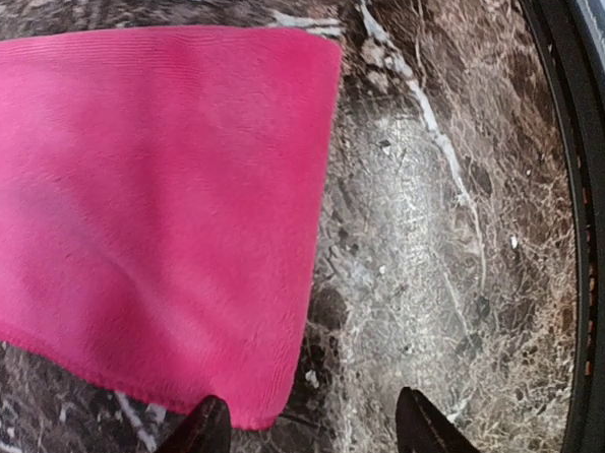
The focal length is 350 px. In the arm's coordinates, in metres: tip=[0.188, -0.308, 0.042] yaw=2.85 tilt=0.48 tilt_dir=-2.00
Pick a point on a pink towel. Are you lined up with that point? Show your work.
Pink towel: pixel (159, 153)
Spot straight below the gripper: (306, 369)
Offset right in the picture ≈ -0.051 m
Offset up in the picture ≈ 0.082 m
Picture right, in the arm's axes = (cos(yaw), sin(yaw)) = (cos(2.85), sin(2.85)) = (-0.958, 0.287)
Picture up, in the arm's axes = (-sin(yaw), cos(yaw)) = (-0.287, -0.958)
Move = offset right × picture right + offset up × picture up = -0.051 × (-0.958, 0.287) + 0.082 × (-0.287, -0.958) = (0.025, -0.093) m
Target = tip + move = (0.188, -0.308) + (0.025, -0.093) = (0.213, -0.401) m
Length of the move = √(0.025² + (-0.093)²) = 0.096 m
Lined up (within 0.02 m)? 0.096 ≥ 0.02, so no
